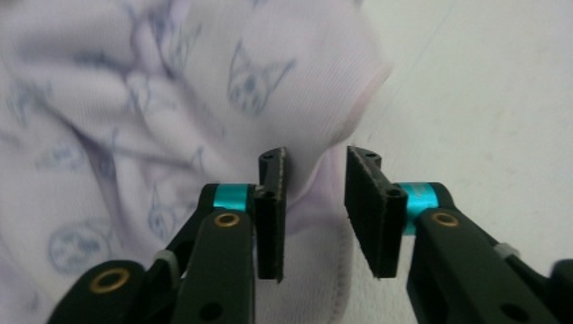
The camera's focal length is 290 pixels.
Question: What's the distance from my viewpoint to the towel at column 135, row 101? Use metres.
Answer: The distance between the lens and the towel at column 135, row 101 is 0.152 m.

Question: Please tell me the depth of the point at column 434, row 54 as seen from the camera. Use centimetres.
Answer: Along the camera's viewing axis, the point at column 434, row 54 is 18.9 cm out.

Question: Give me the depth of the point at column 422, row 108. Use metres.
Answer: From the lens, the point at column 422, row 108 is about 0.168 m away.

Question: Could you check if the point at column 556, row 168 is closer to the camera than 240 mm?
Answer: yep

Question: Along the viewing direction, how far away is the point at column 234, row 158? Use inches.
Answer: The point at column 234, row 158 appears at a camera distance of 5.5 in.

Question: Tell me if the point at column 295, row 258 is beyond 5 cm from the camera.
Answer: yep

